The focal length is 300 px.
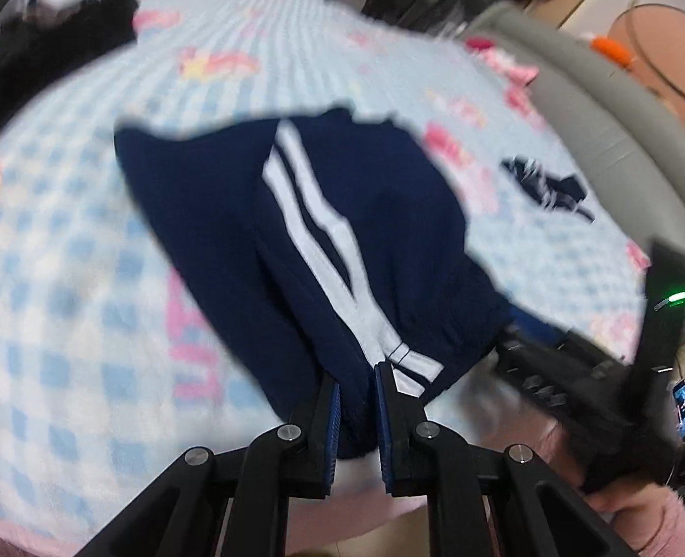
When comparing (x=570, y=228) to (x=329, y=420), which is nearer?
(x=329, y=420)

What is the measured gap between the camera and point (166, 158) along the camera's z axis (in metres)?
0.155

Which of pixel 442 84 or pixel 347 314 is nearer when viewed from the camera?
pixel 347 314

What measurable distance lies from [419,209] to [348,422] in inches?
4.93

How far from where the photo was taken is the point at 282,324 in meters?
0.125

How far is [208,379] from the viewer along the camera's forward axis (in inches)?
4.49

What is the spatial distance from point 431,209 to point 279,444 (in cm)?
15.6

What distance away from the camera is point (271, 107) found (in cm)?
24.8

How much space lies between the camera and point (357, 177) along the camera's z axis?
0.599ft

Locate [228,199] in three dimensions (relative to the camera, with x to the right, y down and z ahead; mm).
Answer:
(-60, -42, 149)

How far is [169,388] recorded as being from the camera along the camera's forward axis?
0.102m

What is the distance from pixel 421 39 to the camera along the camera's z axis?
0.861 metres

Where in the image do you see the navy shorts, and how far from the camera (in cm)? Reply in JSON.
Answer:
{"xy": [313, 223], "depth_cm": 15.2}

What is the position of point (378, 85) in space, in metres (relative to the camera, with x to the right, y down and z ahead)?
(0.056, -0.325, 0.434)

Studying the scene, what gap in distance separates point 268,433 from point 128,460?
69mm

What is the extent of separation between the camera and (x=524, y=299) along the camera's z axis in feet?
0.803

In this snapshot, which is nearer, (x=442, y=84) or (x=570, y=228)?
(x=570, y=228)

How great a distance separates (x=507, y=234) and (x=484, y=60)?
814mm
